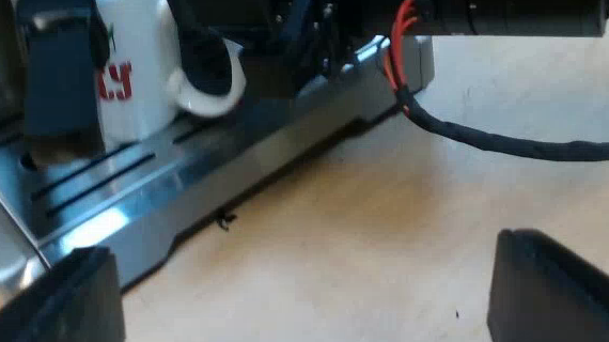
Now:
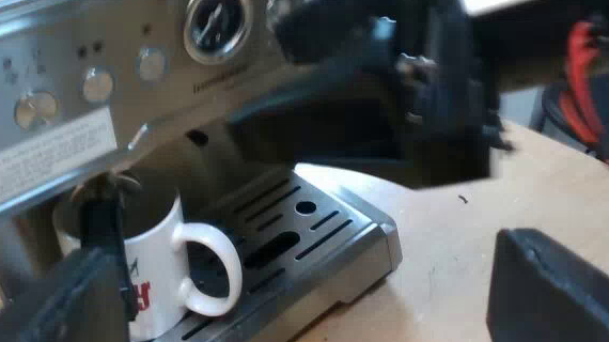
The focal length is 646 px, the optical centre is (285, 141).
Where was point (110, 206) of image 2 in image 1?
out of view
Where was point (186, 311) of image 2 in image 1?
[178, 111]
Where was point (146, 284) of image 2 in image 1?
[127, 67]
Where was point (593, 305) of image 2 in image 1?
on the gripper
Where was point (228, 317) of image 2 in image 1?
[228, 122]
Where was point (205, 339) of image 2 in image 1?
[201, 143]
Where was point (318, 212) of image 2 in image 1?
hidden
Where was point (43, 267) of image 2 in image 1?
out of view
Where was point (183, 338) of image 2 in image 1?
[174, 142]
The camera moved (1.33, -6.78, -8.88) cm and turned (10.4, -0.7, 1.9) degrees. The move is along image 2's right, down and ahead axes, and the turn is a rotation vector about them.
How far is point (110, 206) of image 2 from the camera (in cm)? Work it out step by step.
Match in image 1: out of view, so can't triangulate
Depth ≈ 35.0 cm
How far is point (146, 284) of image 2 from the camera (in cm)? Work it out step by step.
Match in image 1: (127, 67)
Lens distortion: small
Without the rotation = (127, 67) rotated by (-10.4, 0.7, -1.9) degrees = (135, 190)
Parallax in y = 190 - 284 = -94 px
Pixels from centre = 190 - 141 = 49 px
Depth = (focal length · move down - pixels from centre · move ahead) / parallax = (646 · (-6.78) - 49 · (-8.88)) / (-94) = (-4379.88 - (-435.12)) / (-94) = -3944.76 / (-94) = 42.0 cm
